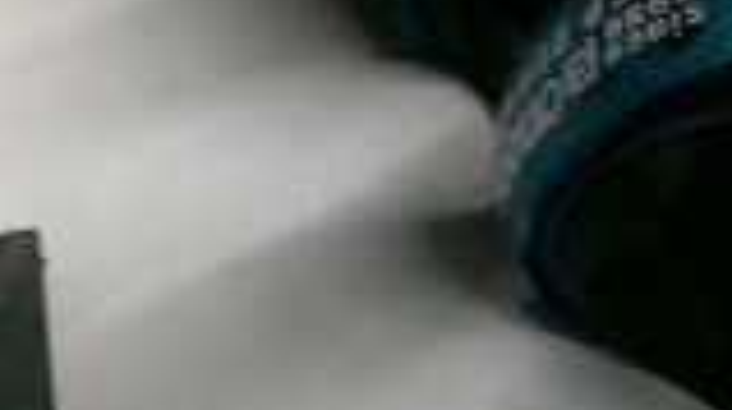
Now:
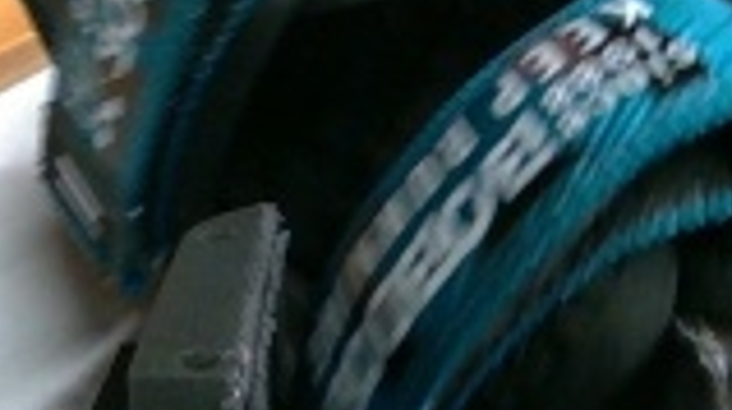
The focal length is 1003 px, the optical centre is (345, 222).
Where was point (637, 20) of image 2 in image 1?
moved
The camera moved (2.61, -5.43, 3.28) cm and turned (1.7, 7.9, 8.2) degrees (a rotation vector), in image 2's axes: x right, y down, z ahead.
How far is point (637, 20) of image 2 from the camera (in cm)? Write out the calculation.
In image 1: it moved, so can't triangulate
Estimated depth ≈ 8.4 cm
